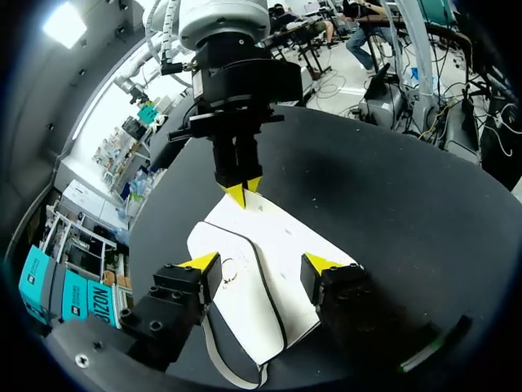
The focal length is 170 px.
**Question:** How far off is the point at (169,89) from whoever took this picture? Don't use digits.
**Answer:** Three thousand four hundred thirty-one millimetres

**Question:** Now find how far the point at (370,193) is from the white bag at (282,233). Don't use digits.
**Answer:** One hundred seventeen millimetres

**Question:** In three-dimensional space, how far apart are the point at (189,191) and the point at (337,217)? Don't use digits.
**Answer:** Three hundred fifty-five millimetres

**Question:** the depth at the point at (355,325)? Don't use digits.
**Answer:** Forty-five millimetres

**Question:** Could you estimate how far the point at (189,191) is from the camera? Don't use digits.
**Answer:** Four hundred fourteen millimetres

